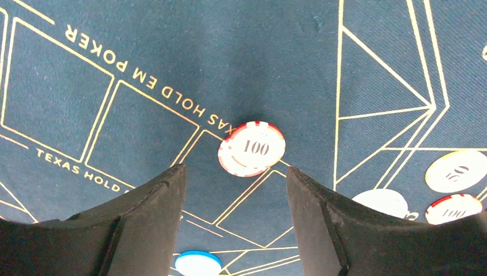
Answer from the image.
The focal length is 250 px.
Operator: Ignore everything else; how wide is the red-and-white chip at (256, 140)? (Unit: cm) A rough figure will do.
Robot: 4 centimeters
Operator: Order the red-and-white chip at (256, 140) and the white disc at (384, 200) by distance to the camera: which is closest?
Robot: the red-and-white chip
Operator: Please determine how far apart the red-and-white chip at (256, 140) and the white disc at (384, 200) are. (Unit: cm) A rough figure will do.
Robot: 13 centimeters
